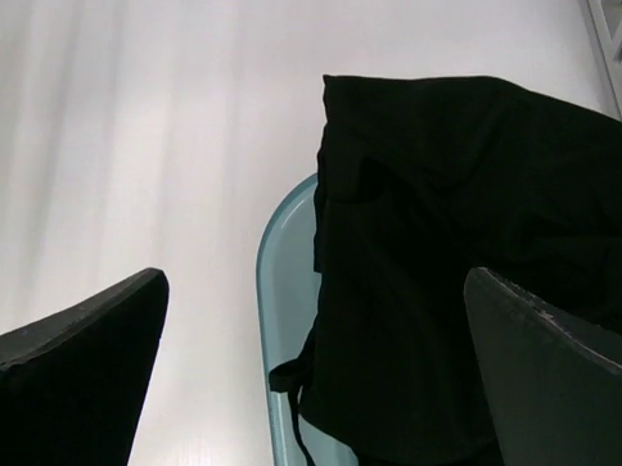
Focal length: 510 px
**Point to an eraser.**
not in frame

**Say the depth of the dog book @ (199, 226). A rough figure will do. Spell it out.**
not in this picture

**Find the depth of the teal tray @ (283, 320). A rough figure will do. Spell it out.**
thirty-six centimetres

**Work out how far the spot at pixel (444, 388) is from the camera's viewpoint. A rough figure will do. Spell it out.**
twenty-six centimetres

